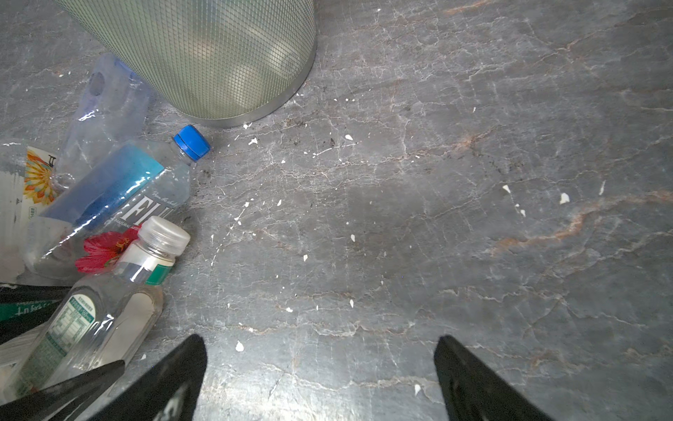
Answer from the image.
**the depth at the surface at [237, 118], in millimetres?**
Approx. 273 mm.

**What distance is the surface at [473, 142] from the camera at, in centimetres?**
Approx. 24.1 cm.

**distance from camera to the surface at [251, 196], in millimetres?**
Approx. 259 mm.

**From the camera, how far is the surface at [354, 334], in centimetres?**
Approx. 20.9 cm.

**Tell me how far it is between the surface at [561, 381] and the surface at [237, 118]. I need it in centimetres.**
Approx. 37.0 cm.

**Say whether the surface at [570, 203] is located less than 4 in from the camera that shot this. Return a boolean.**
False

